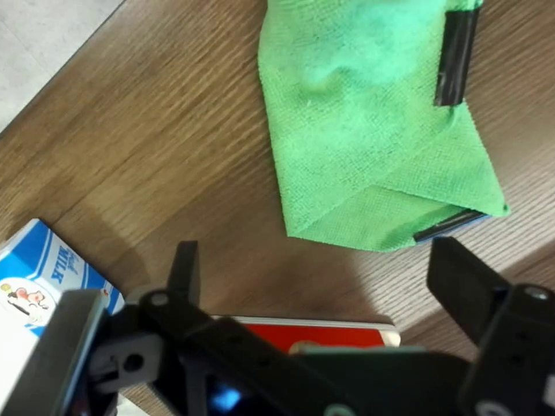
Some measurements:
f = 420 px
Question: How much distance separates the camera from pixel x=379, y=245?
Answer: 0.283 m

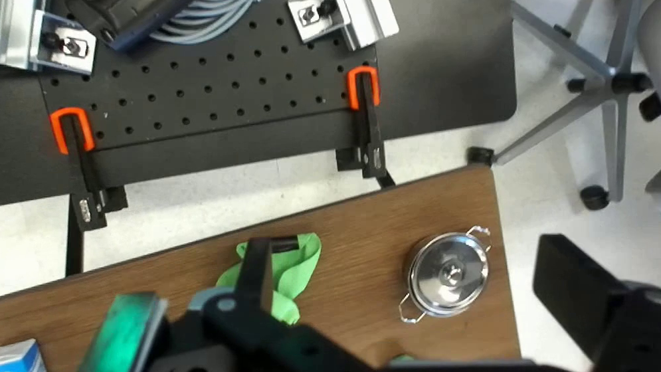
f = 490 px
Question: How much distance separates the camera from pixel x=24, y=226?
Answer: 1.096 m

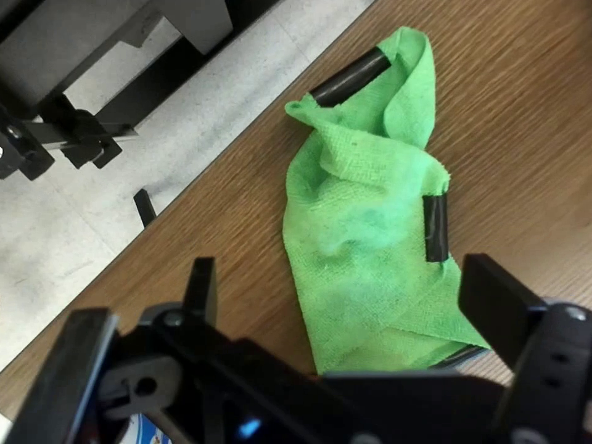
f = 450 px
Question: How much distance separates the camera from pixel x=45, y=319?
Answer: 1.028 m

